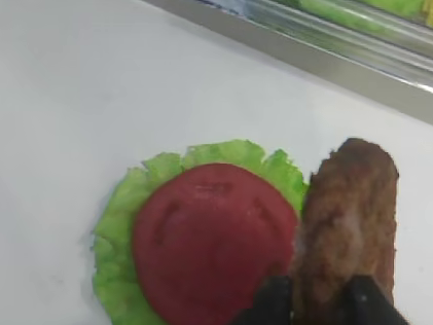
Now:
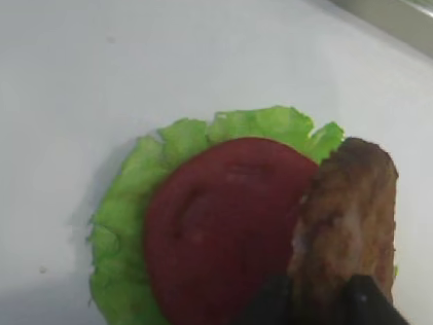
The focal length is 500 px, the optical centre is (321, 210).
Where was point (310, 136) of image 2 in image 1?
[262, 161]
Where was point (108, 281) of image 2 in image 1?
[107, 280]
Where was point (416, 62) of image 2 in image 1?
[352, 100]
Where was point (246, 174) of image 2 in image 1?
[211, 191]
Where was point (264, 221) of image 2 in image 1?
[227, 227]
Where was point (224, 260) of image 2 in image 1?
[196, 259]
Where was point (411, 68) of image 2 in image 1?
[349, 105]
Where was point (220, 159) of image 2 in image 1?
[191, 181]
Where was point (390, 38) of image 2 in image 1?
[329, 83]
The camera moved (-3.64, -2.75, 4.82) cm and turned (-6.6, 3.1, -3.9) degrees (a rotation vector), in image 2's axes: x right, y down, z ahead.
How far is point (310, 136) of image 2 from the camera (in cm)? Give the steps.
In image 1: (262, 161)
Lens distortion: small
Without the rotation = (262, 161) rotated by (6.6, -3.1, 3.9) degrees = (239, 96)
Shift in x = 239 - 310 = -71 px
Pixels from centre = 239 - 321 = -82 px
Depth = (focal length * move right - pixels from centre * move ahead) / shift = (500 * (-3.64) - (-82) * 4.82) / (-71) = (-1820 - (-395.24)) / (-71) = -1424.76 / (-71) = 20.1 cm
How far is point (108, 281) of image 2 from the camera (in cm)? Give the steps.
In image 1: (107, 280)
Lens distortion: small
Without the rotation = (107, 280) rotated by (6.6, -3.1, 3.9) degrees = (74, 207)
Shift in y = 207 - 281 = -74 px
Pixels from centre = 207 - 210 = -3 px
Depth = (focal length * move down - pixels from centre * move ahead) / shift = (500 * (-2.75) - (-3) * 4.82) / (-74) = (-1375 - (-14.46)) / (-74) = -1360.54 / (-74) = 18.4 cm
